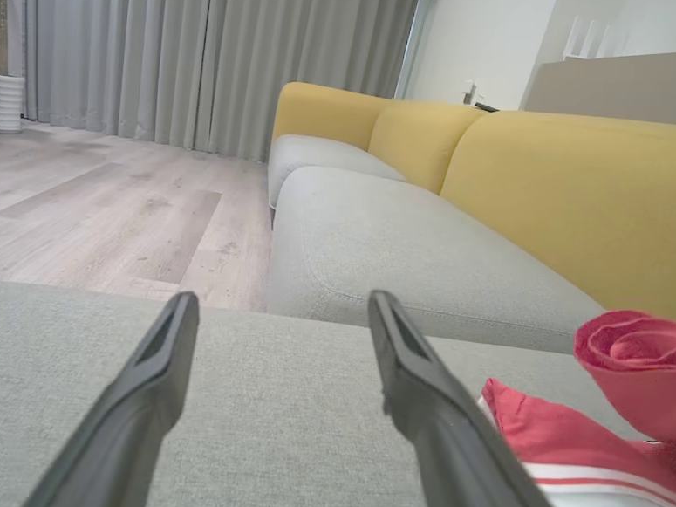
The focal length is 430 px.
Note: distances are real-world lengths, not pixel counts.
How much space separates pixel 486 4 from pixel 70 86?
2991mm

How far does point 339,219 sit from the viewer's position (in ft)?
2.896

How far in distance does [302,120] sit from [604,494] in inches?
108.31

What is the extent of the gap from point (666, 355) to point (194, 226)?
65.64 inches

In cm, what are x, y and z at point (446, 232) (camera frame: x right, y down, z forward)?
(22.1, -4.3, 92.7)

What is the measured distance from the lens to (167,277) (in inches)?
48.41

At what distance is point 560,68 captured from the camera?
1675 mm

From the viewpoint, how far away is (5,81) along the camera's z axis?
7.927 ft

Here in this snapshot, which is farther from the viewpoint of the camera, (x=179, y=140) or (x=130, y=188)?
(x=179, y=140)

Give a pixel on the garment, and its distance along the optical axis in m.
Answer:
[629, 357], 0.246 m

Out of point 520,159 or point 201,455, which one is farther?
point 520,159

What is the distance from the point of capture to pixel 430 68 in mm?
2909

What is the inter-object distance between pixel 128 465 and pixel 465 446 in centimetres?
5.2

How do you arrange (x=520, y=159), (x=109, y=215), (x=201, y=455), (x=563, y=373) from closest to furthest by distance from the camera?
(x=201, y=455), (x=563, y=373), (x=520, y=159), (x=109, y=215)

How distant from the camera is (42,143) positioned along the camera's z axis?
8.144 ft

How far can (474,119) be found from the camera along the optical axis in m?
1.677

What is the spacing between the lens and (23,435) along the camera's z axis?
205 millimetres

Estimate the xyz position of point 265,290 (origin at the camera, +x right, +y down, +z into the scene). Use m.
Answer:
(-0.229, 0.115, 1.321)
